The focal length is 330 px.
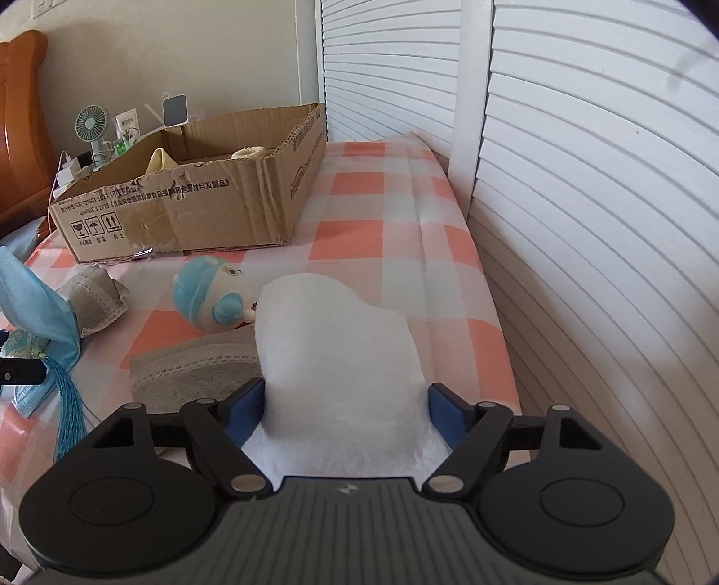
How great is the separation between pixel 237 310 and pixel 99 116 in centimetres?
86.7

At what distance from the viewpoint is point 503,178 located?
294mm

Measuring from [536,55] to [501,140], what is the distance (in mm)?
102

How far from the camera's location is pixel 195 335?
20.1 centimetres

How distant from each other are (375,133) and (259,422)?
68.2 centimetres

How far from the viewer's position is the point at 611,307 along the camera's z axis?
8.17 inches

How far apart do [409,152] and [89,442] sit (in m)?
0.46

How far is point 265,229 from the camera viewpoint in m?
0.25

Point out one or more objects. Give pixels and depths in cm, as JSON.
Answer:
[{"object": "white fleecy cloth", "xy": [337, 351], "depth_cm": 12.8}]

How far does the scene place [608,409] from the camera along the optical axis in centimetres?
22.2

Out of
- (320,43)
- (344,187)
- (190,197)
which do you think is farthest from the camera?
(320,43)

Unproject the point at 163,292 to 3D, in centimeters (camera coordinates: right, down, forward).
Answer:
(-14.4, -1.3, 23.5)

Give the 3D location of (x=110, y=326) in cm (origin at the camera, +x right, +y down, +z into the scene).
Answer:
(-18.0, 1.3, 21.0)

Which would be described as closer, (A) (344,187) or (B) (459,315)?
(B) (459,315)

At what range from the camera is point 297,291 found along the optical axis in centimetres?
14.1

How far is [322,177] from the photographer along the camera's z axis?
35.6cm

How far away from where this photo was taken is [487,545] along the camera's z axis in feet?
0.13

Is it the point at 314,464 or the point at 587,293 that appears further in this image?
the point at 587,293
